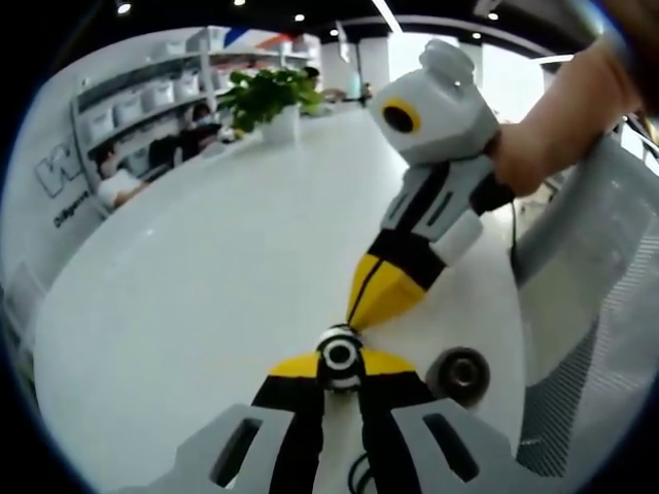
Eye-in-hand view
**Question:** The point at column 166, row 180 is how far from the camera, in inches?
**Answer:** approximately 25.2 inches

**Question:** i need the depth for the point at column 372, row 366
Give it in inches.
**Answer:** approximately 3.6 inches

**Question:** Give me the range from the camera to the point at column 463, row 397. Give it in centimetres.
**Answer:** approximately 8.8 centimetres

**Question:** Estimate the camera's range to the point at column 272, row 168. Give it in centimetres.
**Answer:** approximately 46.0 centimetres

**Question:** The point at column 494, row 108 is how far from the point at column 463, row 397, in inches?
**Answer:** approximately 209.1 inches

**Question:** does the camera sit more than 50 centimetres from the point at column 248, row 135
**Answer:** yes

